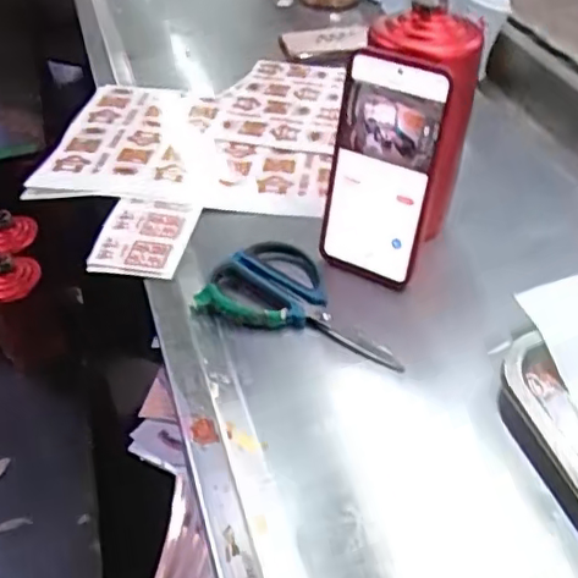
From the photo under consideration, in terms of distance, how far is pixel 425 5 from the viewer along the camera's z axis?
51.9 cm

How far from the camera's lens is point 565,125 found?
0.871 m

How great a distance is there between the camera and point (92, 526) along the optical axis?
2.703 ft

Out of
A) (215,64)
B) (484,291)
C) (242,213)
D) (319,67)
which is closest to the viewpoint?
(484,291)

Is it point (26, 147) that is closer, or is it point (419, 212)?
point (419, 212)

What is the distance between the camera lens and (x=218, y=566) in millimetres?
387

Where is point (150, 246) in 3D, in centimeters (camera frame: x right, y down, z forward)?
(-11.4, -3.5, 58.9)

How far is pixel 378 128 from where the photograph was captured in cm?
52.0

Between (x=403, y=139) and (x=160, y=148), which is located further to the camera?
(x=160, y=148)

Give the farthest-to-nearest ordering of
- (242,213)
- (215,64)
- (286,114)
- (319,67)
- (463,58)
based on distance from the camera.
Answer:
(215,64), (319,67), (286,114), (242,213), (463,58)

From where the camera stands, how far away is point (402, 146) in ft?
1.670

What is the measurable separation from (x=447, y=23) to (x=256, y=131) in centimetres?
28.7

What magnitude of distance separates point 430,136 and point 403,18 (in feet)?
0.320

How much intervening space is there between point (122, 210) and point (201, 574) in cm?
34.1

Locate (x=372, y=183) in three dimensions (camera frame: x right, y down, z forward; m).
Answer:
(0.063, -0.080, 0.535)

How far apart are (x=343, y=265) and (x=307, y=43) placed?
475 mm

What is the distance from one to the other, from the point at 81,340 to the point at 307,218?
693 mm

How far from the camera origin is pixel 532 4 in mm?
980

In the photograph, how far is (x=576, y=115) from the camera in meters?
0.859

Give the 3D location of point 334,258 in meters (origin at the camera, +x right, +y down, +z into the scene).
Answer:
(0.037, -0.025, 0.581)

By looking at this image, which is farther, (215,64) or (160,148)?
(215,64)

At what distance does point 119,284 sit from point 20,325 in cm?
18.0

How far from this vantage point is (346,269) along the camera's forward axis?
1.902ft
